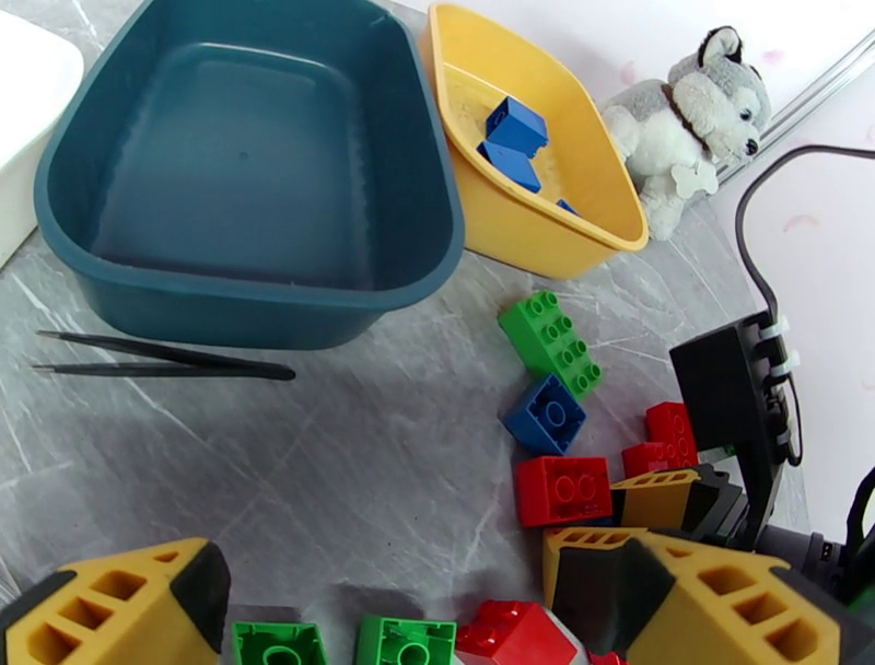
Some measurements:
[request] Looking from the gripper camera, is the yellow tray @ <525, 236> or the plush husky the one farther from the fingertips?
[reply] the plush husky
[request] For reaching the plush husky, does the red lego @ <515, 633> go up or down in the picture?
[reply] up
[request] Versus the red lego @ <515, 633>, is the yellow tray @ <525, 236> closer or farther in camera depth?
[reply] farther
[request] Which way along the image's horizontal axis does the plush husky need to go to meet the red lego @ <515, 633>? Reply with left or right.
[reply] left
